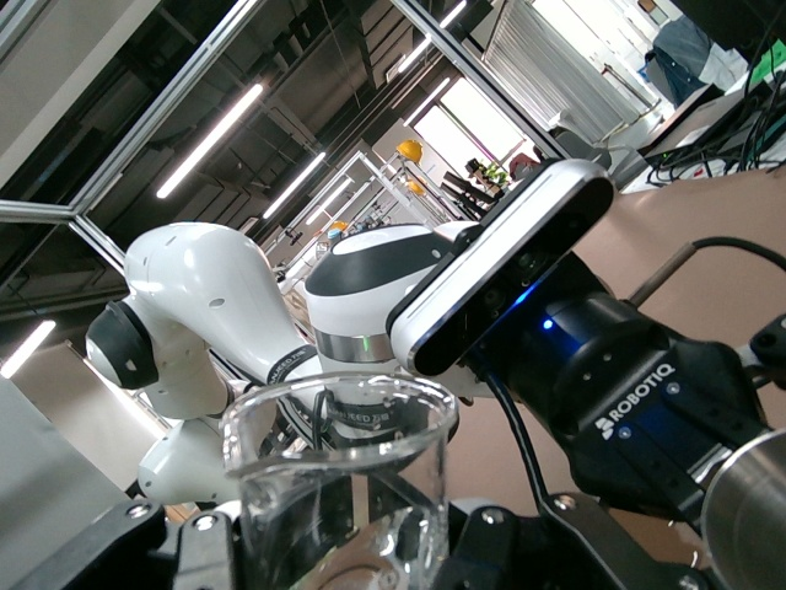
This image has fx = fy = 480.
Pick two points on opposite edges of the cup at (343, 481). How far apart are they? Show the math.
True size ~ 4.5 cm
Edge pixels: (240, 481), (443, 481)
Size in the image = 443 - 240 = 203 px
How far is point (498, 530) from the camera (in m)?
0.105
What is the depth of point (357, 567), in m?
0.094
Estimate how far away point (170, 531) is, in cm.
10.9
